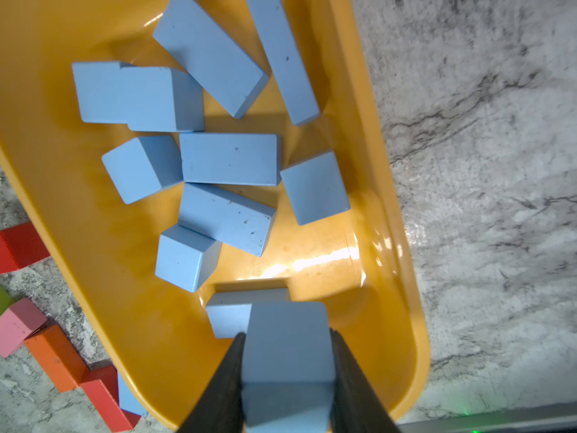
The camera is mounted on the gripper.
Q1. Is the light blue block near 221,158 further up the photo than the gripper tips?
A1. Yes

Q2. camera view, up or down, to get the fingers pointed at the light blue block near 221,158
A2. Up

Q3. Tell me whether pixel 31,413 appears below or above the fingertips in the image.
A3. Below

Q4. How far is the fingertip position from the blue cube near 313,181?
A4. Roughly 0.07 m

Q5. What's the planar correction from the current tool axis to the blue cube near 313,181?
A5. 0.01 m to the right, 0.04 m up

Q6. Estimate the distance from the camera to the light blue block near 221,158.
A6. Roughly 0.14 m

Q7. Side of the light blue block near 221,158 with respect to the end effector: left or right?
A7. Left

